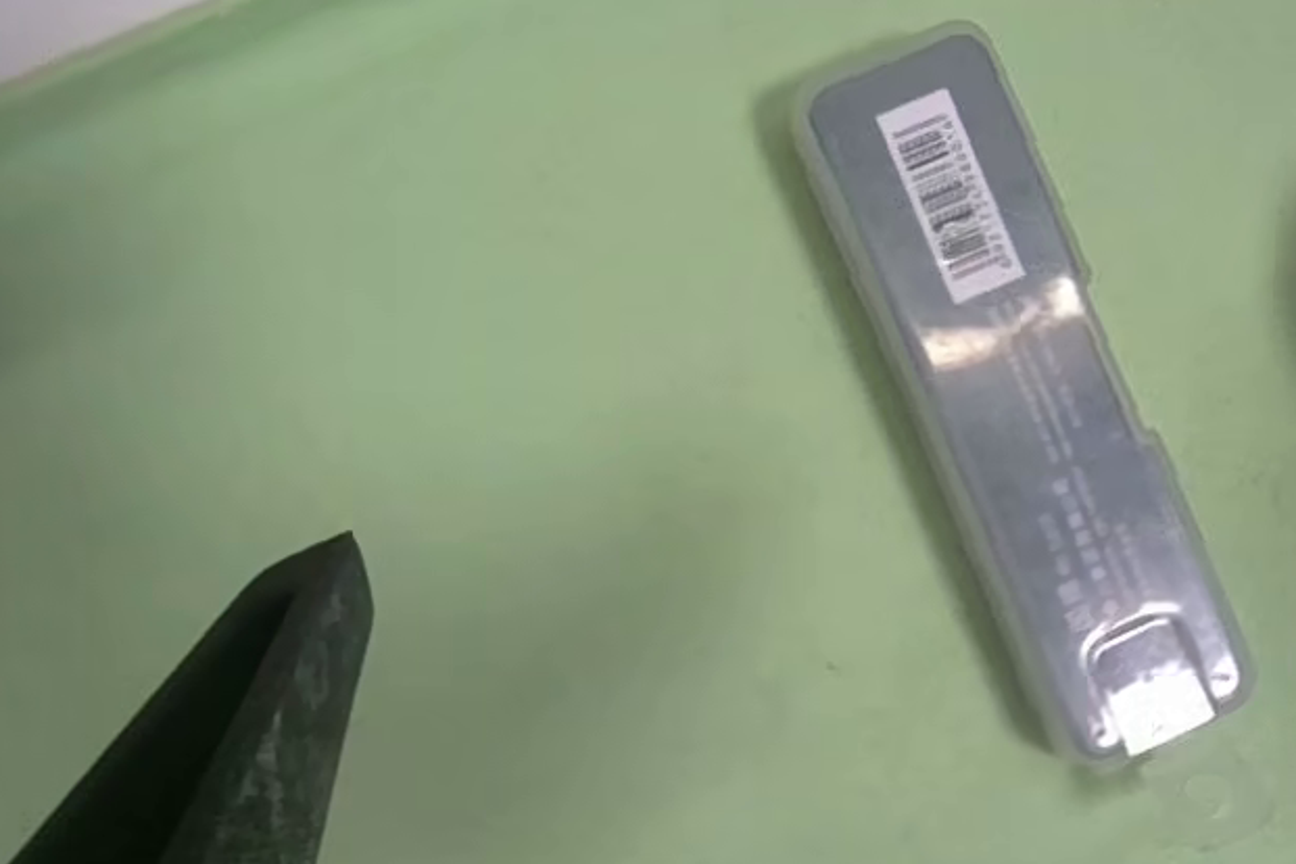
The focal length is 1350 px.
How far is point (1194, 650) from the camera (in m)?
0.226
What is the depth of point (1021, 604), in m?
0.226
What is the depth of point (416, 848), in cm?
23.6
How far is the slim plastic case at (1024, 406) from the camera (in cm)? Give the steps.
Real size ≈ 12.4 cm
Endpoints: (878, 56), (1165, 743)
Apparent size = sqrt((1165 - 878)^2 + (743 - 56)^2) = 745 px
Depth = focal length * real size / apparent size = 1350 * 12.4 / 745 = 22.5 cm
